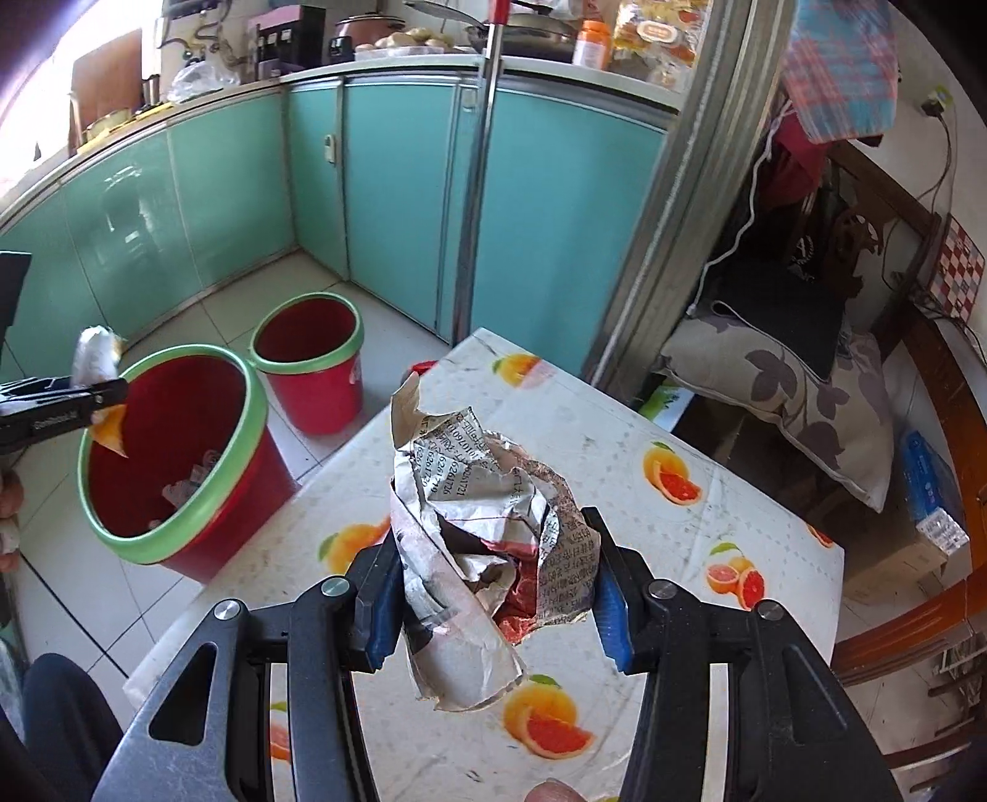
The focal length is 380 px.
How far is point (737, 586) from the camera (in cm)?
27.3
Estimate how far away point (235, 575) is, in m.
0.23
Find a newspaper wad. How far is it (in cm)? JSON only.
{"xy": [498, 549], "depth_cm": 8.3}
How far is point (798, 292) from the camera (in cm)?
60.1
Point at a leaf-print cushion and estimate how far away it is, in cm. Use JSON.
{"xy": [714, 340], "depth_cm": 52.6}
